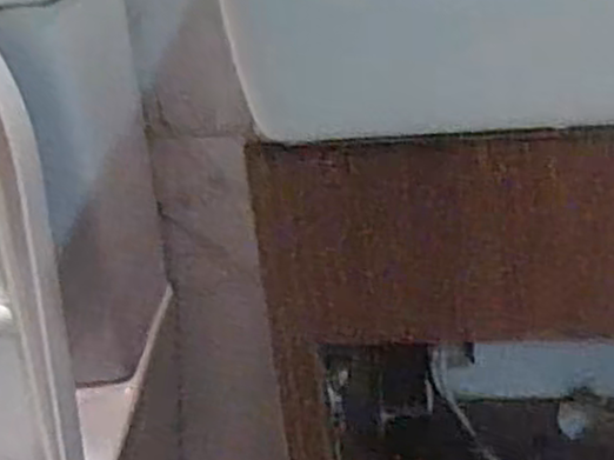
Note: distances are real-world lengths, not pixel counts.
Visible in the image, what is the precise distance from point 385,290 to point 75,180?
0.35 m

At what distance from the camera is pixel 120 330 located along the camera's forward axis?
78.2cm

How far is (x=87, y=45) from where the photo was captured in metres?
0.66

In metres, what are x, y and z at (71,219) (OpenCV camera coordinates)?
(-0.174, -0.008, 0.669)

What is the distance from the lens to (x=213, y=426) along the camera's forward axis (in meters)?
1.08

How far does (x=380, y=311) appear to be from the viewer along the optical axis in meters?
0.90

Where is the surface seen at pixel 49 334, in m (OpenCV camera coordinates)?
(-0.171, 0.070, 0.604)

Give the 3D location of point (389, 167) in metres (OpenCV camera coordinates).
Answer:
(0.080, -0.060, 0.885)

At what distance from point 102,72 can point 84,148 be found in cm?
6.2

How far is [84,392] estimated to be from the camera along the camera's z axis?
672 mm

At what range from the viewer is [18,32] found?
0.60 metres

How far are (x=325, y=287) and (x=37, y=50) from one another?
381 millimetres

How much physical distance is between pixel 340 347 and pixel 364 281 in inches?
2.70

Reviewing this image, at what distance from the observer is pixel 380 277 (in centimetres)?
89.8

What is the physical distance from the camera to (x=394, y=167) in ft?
2.90

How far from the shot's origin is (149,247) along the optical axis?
819mm

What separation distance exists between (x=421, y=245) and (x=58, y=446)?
0.41 meters
